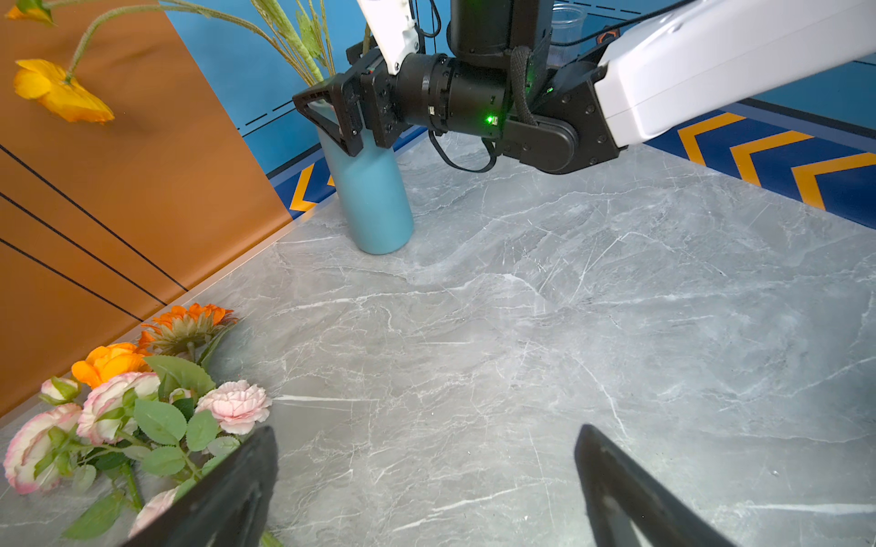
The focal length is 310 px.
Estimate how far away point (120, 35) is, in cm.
32.5
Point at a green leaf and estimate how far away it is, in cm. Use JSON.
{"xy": [159, 418], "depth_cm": 30.1}
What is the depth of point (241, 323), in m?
0.442
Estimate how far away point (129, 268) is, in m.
0.441
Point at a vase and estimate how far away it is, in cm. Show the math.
Position in the image: (369, 185)
Edge pixels: (338, 194), (400, 174)
Apparent span = √((400 − 338)² + (194 − 174)²) = 65 px
Actual span ≈ 8.6 cm
Depth = focal length × actual span / apparent span = 310 × 8.6 / 65 = 41.0 cm
